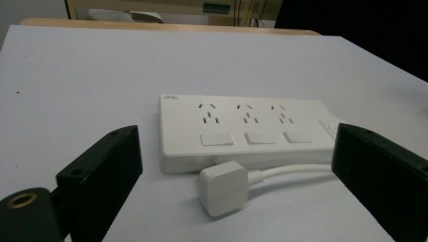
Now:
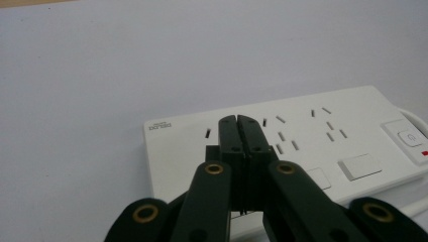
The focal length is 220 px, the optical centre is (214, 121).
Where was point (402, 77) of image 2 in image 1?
[349, 105]
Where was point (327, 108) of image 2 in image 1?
[283, 106]
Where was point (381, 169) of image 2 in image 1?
[311, 141]
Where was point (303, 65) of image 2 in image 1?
[276, 87]
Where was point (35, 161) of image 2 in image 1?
[85, 110]
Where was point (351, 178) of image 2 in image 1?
[290, 142]
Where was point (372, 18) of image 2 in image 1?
[336, 68]
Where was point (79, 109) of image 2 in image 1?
[115, 88]
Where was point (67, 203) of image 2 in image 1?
[103, 134]
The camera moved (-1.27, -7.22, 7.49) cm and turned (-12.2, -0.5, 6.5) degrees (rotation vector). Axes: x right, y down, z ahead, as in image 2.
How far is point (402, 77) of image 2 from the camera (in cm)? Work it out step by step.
In image 1: (349, 105)
Lens distortion: small
Without the rotation = (349, 105) rotated by (12.2, 0.5, -6.5) degrees = (353, 40)
Shift in x = 353 − 402 = -49 px
Pixels from centre = 353 − 214 = 139 px
Depth = (focal length × move right − pixels from centre × move ahead) / shift = (220 × (-1.27) − 139 × 7.49) / (-49) = (-279.4 − 1041.11) / (-49) = -1320.51 / (-49) = 26.9 cm
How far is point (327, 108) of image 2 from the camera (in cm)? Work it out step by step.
In image 1: (283, 106)
Lens distortion: small
Without the rotation = (283, 106) rotated by (12.2, 0.5, -6.5) degrees = (283, 49)
Shift in y = 49 − 108 = -59 px
Pixels from centre = 49 − 121 = -72 px
Depth = (focal length × move down − pixels from centre × move ahead) / shift = (220 × (-7.22) − (-72) × 7.49) / (-59) = (-1588.4 − (-539.28)) / (-59) = -1049.12 / (-59) = 17.8 cm
